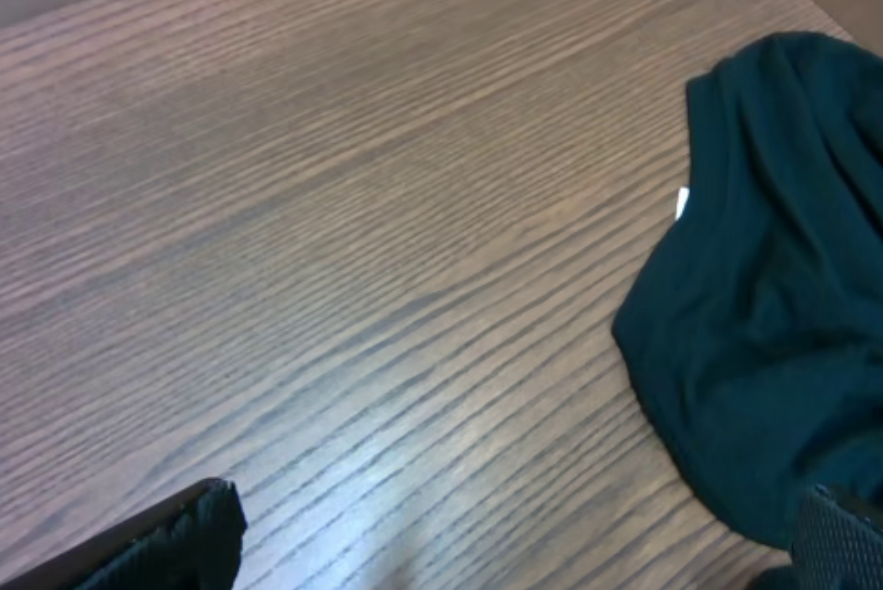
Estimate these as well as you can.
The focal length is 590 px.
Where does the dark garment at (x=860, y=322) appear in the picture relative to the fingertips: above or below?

Above.

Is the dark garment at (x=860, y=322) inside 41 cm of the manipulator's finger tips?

Yes.

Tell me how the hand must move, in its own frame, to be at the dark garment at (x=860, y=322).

15.9 cm to the right / 5.4 cm down / 17.4 cm forward.

